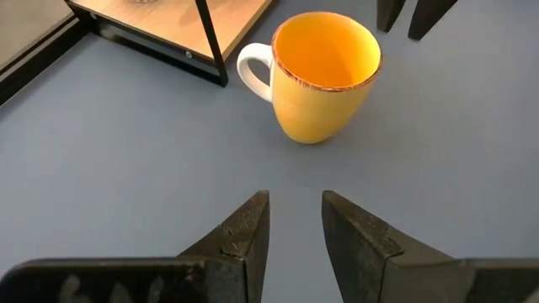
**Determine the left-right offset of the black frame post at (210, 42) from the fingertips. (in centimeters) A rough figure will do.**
left by 7 centimeters

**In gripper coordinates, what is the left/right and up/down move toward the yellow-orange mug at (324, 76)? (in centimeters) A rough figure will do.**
right by 4 centimeters / up by 4 centimeters

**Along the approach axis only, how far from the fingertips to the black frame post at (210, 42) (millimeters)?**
193 millimeters

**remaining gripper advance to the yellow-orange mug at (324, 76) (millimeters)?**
160 millimeters

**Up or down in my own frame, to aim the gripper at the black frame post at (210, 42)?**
up

